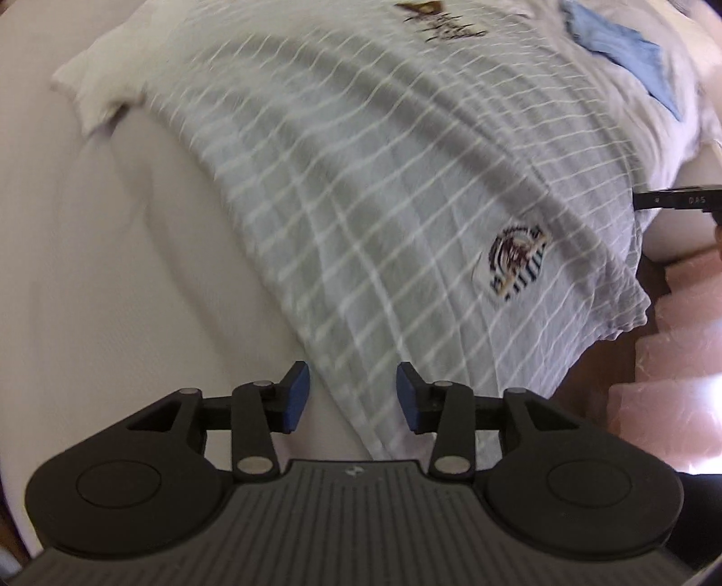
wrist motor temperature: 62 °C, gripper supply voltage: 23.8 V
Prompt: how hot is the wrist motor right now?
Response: it's at 62 °C

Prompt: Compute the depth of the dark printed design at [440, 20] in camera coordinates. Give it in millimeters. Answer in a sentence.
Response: The picture puts the dark printed design at [440, 20] at a depth of 291 millimeters.

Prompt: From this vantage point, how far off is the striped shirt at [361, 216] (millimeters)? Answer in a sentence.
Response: The estimated depth of the striped shirt at [361, 216] from the camera is 192 millimeters.

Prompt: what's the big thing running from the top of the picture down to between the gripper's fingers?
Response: it's a grey piece of clothing or cloth with pale stripes and dark printed designs.

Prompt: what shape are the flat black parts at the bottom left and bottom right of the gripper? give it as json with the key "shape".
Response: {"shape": "round"}

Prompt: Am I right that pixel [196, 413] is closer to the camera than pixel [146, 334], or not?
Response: yes

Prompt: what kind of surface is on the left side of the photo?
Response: it's a plain, pale surface that looks smooth and a bit creased, like a sheet.

